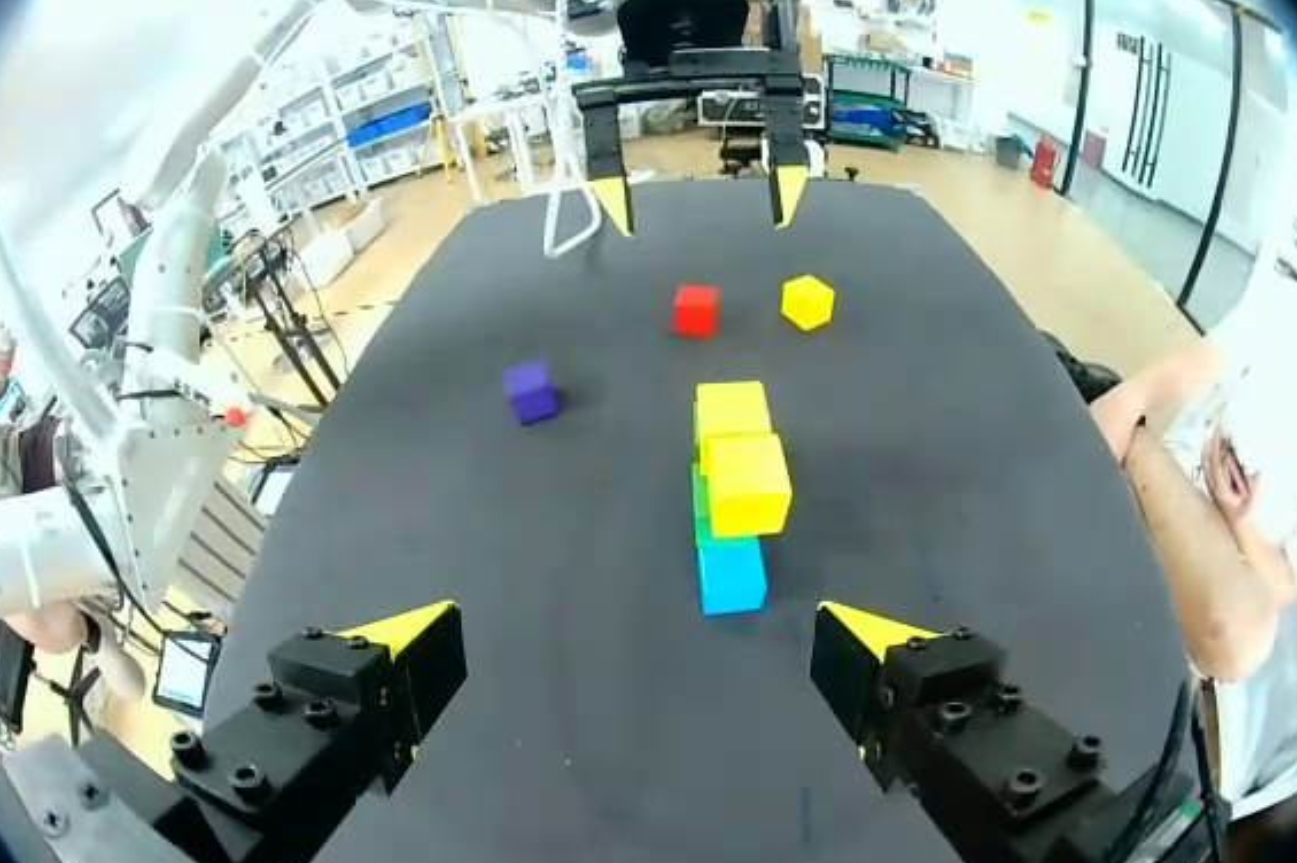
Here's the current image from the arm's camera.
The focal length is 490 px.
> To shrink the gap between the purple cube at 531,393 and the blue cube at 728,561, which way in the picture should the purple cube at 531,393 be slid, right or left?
right
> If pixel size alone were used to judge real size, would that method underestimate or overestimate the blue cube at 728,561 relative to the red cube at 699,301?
overestimate
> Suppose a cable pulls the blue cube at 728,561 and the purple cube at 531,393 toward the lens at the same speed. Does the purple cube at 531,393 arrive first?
no
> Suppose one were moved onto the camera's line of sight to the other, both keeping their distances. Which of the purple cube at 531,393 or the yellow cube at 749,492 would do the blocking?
the yellow cube
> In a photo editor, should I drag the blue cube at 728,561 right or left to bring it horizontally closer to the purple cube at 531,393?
left
